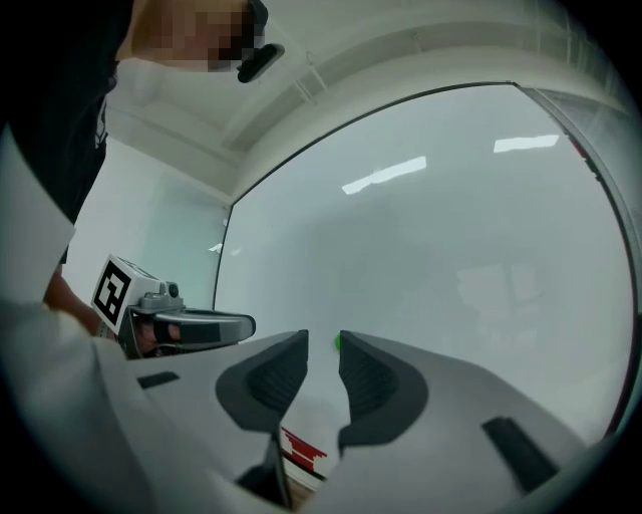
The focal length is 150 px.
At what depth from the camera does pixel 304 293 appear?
0.297 m

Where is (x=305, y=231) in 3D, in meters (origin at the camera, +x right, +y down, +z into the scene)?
(-0.038, -0.057, 0.338)

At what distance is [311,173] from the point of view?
0.383 metres

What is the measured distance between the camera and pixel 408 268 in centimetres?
19.7

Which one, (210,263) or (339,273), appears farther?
(210,263)

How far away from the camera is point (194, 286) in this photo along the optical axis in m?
1.304

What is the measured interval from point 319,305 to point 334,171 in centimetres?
30.2

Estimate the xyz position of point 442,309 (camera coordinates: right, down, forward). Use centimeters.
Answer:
(15.5, 6.8, 15.8)

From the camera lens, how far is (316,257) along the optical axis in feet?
0.987

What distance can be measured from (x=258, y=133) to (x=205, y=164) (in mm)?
934

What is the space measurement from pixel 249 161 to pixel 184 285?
1.854 meters

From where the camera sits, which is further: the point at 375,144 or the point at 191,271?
the point at 191,271

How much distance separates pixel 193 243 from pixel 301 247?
171.7 cm

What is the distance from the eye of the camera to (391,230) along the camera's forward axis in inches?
8.80

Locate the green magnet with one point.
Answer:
(338,343)

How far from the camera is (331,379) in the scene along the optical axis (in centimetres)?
21.9

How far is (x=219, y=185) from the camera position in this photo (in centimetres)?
179.2

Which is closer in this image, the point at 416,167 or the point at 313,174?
the point at 416,167
